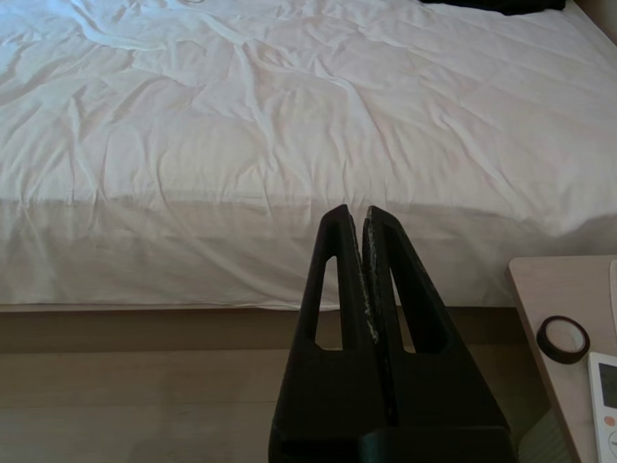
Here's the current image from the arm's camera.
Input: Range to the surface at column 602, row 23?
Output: Roughly 1050 millimetres.
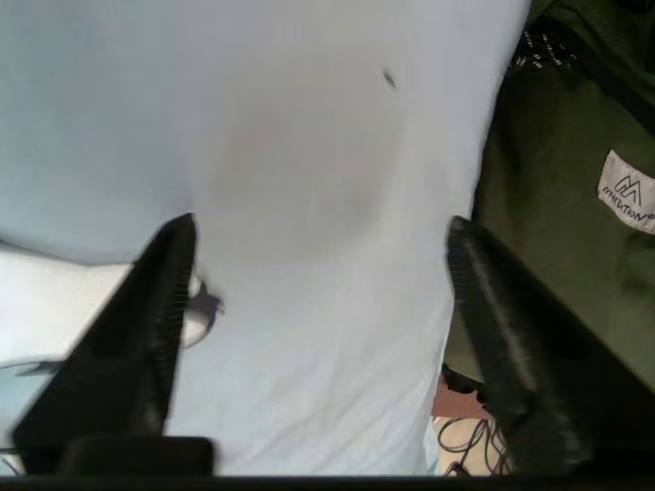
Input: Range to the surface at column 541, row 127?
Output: Roughly 316 millimetres.
